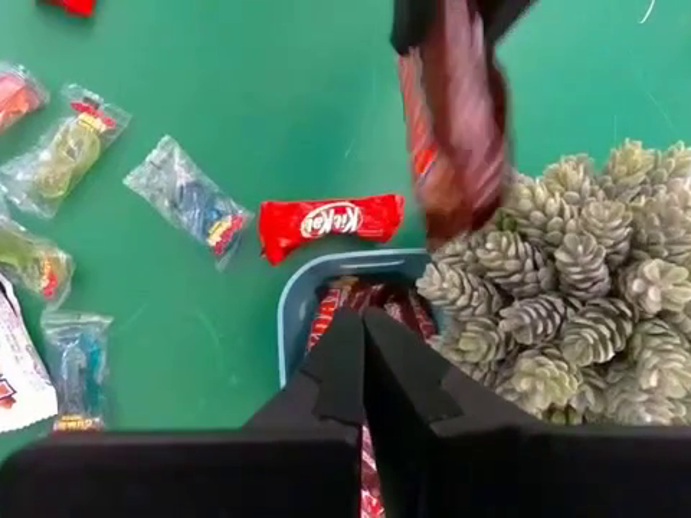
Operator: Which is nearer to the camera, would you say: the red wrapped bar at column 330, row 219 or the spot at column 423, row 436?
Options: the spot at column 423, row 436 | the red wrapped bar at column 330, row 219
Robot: the spot at column 423, row 436
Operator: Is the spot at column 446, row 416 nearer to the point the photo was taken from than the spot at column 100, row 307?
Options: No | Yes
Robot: Yes
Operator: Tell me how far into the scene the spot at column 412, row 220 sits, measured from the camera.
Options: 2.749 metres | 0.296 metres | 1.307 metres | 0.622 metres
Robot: 0.296 metres
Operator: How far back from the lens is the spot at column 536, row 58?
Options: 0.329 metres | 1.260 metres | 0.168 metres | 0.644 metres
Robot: 0.329 metres
